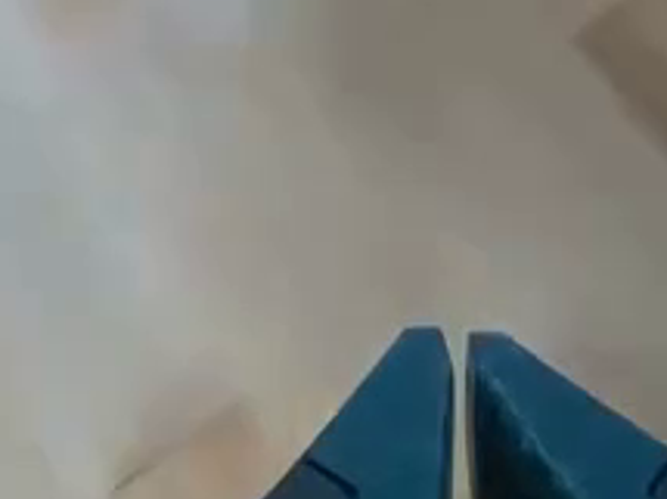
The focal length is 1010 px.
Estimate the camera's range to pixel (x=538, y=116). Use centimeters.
It's about 18.3 centimeters away.
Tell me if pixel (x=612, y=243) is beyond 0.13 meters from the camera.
yes
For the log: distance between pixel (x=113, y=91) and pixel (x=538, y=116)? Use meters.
roughly 0.096 meters
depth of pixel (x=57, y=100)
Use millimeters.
Around 231 millimeters.
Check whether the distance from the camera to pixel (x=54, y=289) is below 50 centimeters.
yes
